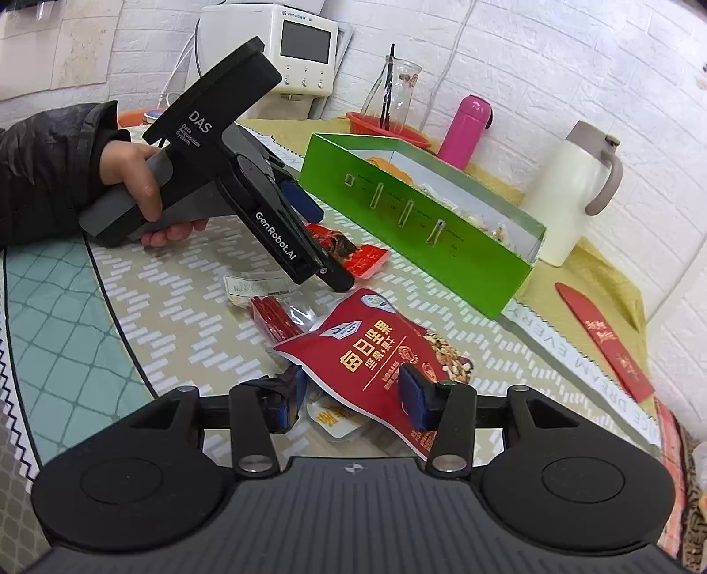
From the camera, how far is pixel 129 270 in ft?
0.650

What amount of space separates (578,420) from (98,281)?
26.5 cm

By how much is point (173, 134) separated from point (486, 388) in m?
0.273

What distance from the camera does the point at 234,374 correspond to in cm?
17.5

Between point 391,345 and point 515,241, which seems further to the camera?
point 515,241

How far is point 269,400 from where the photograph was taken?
0.306 ft

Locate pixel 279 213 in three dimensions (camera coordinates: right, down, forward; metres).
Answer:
(-0.045, -0.044, 0.189)

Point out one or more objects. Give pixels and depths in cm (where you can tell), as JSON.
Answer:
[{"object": "large red nut pouch", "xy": [379, 353], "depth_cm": 17.3}, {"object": "clear wrapper", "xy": [251, 287]}, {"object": "red envelope", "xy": [606, 335], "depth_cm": 37.7}, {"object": "small packet", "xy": [335, 417], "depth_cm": 16.4}, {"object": "red stick packet", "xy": [274, 318], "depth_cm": 20.0}]

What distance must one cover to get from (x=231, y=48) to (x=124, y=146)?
72.1 centimetres

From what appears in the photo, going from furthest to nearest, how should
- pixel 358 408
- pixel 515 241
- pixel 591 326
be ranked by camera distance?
1. pixel 515 241
2. pixel 591 326
3. pixel 358 408

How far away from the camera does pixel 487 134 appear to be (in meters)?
0.608

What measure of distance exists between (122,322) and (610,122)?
77.3cm

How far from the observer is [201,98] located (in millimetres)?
146

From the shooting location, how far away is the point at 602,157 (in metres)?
0.399

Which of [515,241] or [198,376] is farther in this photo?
[515,241]

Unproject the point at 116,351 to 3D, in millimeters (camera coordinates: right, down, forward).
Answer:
(-138, 37, 152)

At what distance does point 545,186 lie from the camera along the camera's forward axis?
0.483 meters

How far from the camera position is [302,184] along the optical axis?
1.266 ft
